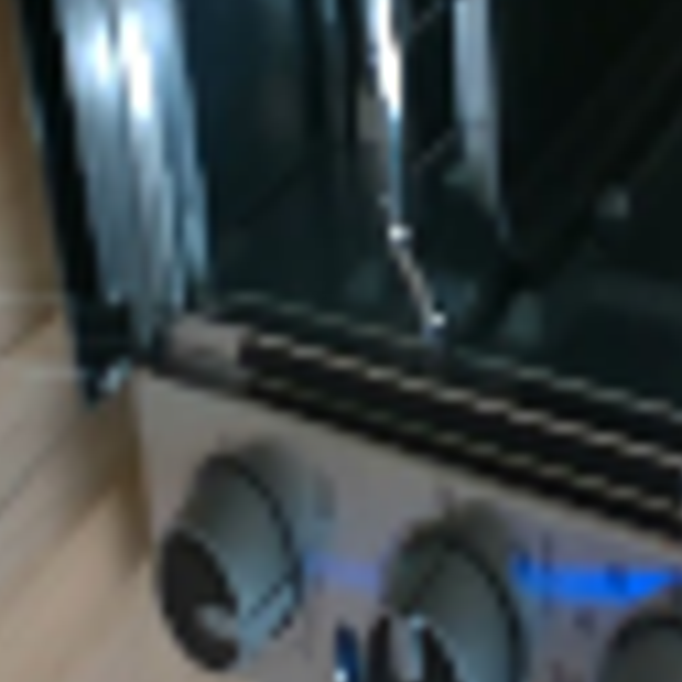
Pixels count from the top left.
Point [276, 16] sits 39.6 centimetres from the camera.
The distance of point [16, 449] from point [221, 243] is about 7.1 centimetres.
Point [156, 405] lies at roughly 36.4 centimetres from the camera.
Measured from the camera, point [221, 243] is 38.3 centimetres away.
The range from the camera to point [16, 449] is 36.4 centimetres.
